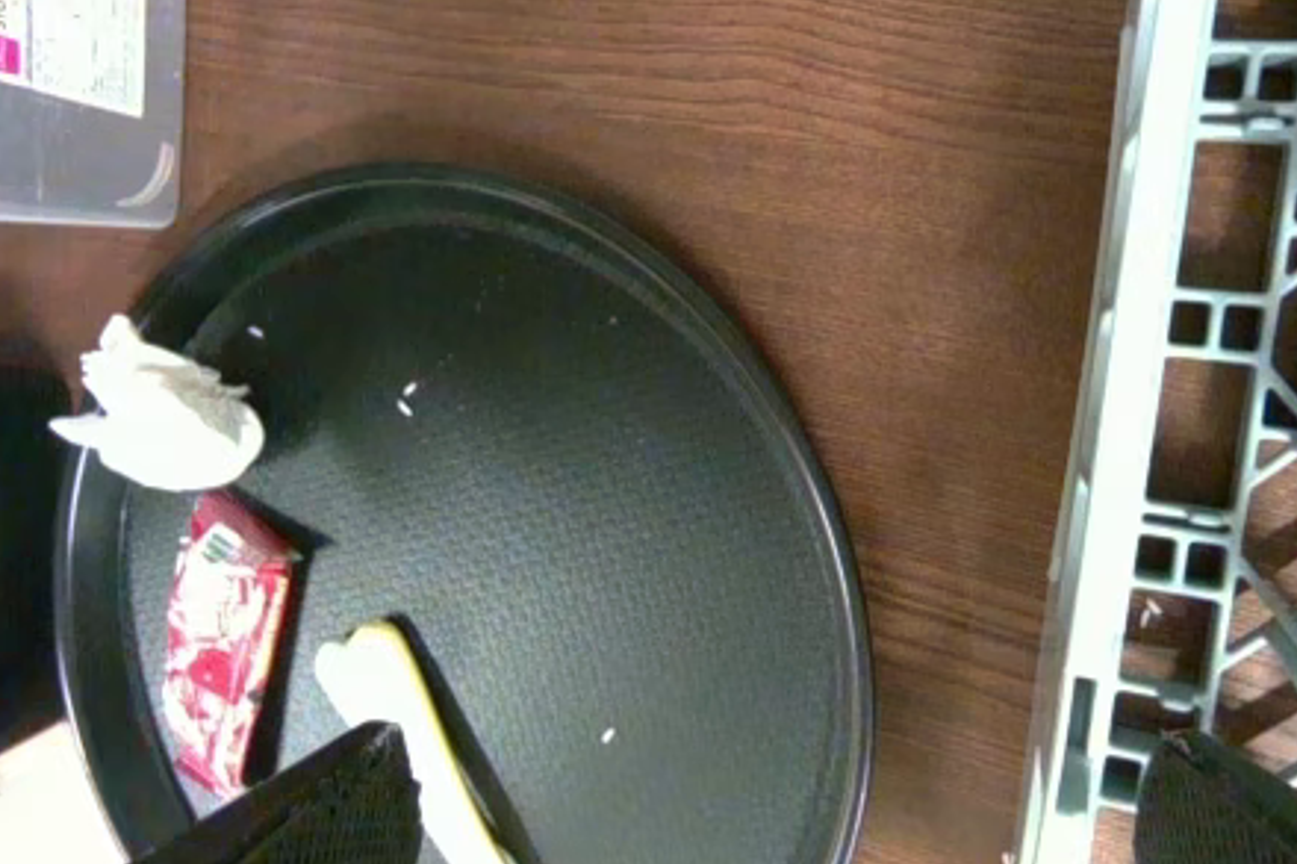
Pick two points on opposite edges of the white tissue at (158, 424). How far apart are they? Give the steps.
Actual span: about 5.2 cm
Endpoints: (129, 475), (195, 363)
Span in pixels = sqrt((195 - 129)^2 + (475 - 363)^2) = 130 px
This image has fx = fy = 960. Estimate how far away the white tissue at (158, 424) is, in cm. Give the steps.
Depth = focal length * actual span / span in pixels = 960 * 5.2 / 130 = 38.4 cm
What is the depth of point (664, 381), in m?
0.335
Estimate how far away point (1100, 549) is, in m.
0.198
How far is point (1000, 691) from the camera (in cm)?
30.8
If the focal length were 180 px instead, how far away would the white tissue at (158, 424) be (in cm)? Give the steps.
Depth = focal length * actual span / span in pixels = 180 * 5.2 / 130 = 7.2 cm
